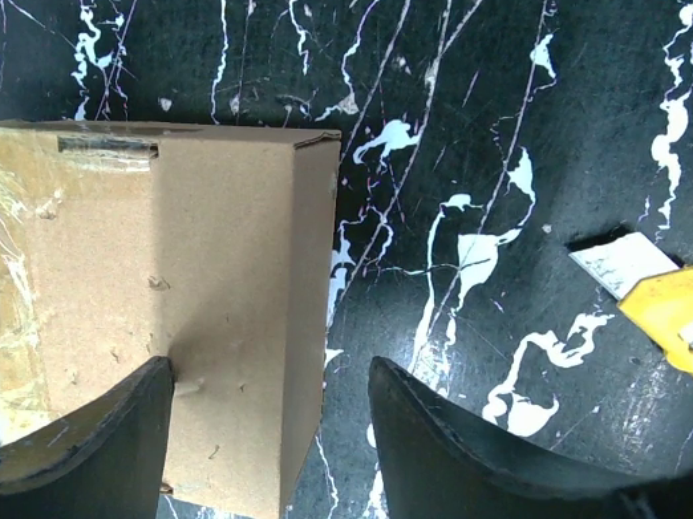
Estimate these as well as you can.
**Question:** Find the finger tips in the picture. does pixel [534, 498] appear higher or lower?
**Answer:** Lower.

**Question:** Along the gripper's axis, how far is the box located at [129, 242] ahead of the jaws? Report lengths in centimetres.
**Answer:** 2.2 cm.

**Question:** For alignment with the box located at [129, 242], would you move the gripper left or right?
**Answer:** Left.

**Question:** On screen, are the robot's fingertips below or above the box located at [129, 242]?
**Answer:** Below.

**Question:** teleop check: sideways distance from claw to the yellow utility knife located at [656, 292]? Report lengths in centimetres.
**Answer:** Right 11.4 cm.

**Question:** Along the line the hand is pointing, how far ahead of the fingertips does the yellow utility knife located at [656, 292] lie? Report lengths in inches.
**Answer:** 0.8 in.

